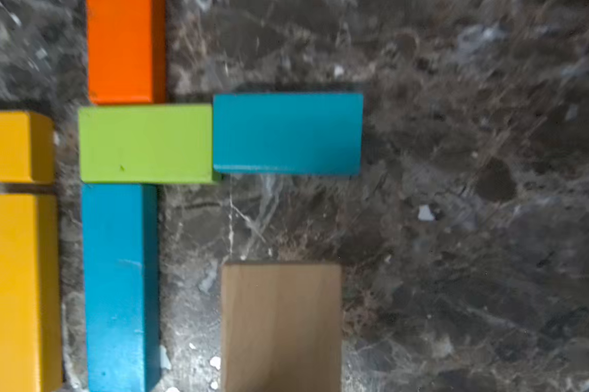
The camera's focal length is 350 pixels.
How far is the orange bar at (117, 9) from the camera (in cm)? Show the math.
Actual size: about 3.2 cm
Endpoints: (88, 10), (164, 9)
Apparent size = sqrt((164 - 88)^2 + (10 - 9)^2) = 76 px
Depth = focal length * actual size / apparent size = 350 * 3.2 / 76 = 14.7 cm
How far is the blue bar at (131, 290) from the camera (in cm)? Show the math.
Actual size: about 3.2 cm
Endpoints: (84, 291), (158, 290)
Apparent size = sqrt((158 - 84)^2 + (291 - 290)^2) = 74 px
Depth = focal length * actual size / apparent size = 350 * 3.2 / 74 = 15.1 cm
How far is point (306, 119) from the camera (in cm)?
14.0
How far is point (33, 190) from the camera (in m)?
0.173
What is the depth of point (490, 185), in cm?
14.6
